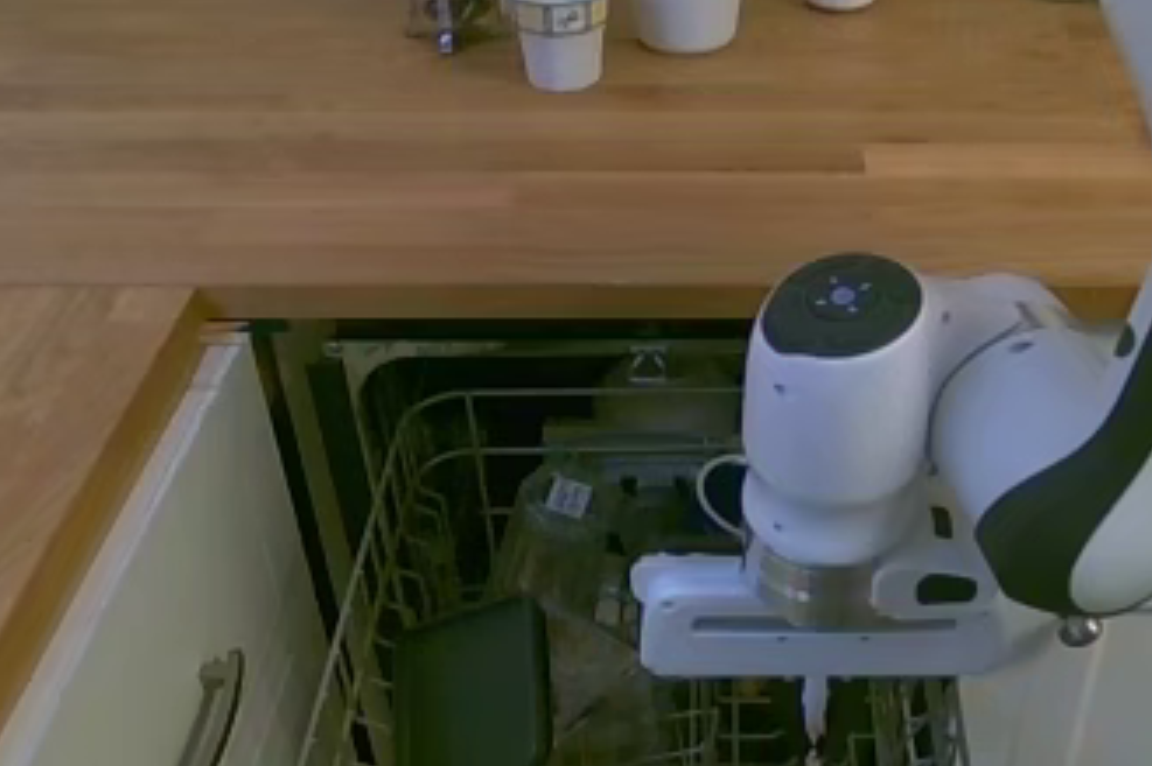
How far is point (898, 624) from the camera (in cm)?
73.7
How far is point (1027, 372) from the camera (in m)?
0.62
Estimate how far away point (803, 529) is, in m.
0.66
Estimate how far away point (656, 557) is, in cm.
72.3
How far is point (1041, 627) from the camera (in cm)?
58.7
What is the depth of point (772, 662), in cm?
75.6
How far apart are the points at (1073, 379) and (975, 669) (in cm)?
20.9
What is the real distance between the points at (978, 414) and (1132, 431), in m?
0.09
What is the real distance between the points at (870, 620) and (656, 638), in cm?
11.4
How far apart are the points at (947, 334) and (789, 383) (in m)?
0.07
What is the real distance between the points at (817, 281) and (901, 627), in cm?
21.7
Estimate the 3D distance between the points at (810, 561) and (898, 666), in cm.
12.5
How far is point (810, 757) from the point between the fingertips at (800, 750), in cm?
1.5
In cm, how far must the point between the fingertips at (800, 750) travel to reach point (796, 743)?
2.6
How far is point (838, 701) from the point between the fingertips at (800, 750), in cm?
6.7
